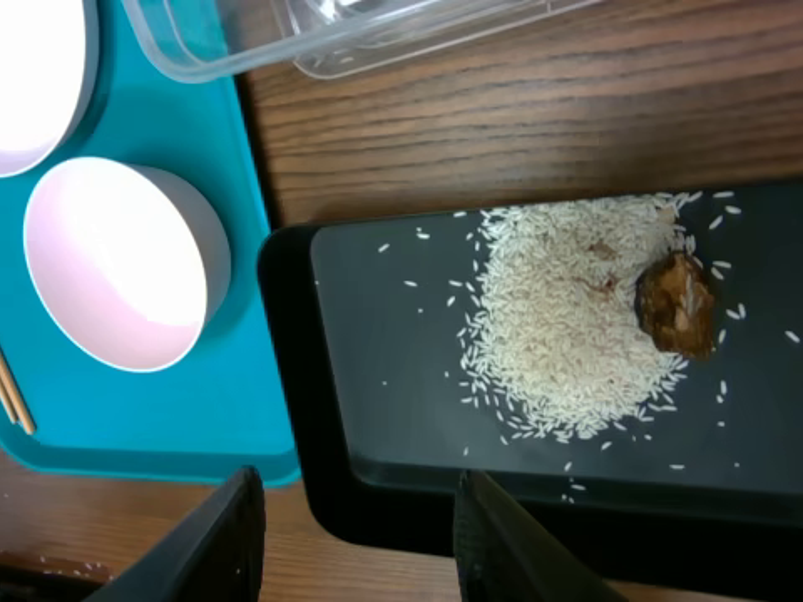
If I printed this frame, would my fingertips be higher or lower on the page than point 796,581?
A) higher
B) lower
A
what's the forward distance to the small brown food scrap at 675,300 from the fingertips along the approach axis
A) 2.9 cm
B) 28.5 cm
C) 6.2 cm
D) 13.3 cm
D
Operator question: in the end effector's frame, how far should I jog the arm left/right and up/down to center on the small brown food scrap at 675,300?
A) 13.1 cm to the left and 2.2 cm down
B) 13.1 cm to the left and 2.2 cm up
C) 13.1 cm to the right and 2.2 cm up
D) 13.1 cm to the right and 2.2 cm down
D
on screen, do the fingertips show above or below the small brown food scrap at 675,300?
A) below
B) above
A
